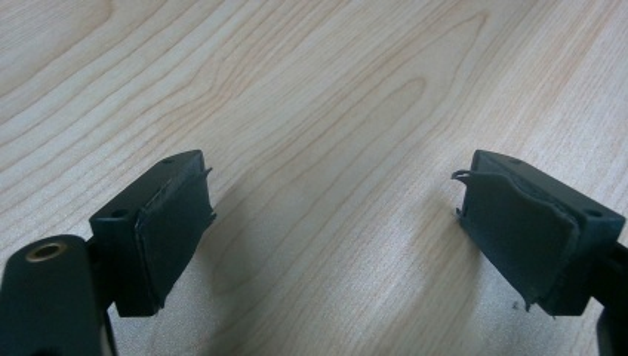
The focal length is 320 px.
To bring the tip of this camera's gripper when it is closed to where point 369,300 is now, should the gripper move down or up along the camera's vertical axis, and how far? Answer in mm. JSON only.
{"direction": "down", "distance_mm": 29}

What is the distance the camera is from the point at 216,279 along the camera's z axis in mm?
96

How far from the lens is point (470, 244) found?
0.100 metres

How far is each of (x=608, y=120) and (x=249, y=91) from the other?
0.134 meters

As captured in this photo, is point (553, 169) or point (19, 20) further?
point (19, 20)

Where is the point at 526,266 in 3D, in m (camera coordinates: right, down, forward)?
(0.050, 0.021, 0.074)

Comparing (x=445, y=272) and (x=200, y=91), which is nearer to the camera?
(x=445, y=272)

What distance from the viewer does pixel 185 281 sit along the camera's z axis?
0.316 ft

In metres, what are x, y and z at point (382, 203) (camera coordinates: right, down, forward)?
(0.023, 0.009, 0.105)

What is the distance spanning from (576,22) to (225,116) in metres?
0.154

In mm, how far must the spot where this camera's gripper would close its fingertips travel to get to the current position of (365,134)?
23

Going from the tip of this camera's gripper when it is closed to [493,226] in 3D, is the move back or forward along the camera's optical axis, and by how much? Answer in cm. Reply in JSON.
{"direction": "back", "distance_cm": 2.9}

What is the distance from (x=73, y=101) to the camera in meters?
0.119

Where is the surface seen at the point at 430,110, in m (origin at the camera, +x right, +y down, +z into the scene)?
(0.044, -0.025, 0.119)

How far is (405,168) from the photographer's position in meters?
0.109

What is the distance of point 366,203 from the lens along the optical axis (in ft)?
0.343

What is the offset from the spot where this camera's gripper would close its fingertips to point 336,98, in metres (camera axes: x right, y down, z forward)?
(-0.002, -0.036, 0.008)

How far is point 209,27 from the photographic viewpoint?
134 mm

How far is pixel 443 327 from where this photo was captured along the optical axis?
0.092 metres

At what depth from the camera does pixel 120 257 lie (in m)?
0.062

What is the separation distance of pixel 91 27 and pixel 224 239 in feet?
0.360

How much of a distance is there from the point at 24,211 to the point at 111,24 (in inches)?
3.22

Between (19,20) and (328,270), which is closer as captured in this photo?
(328,270)

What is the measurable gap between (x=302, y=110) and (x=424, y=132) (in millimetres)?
45

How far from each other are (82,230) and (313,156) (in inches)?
3.09
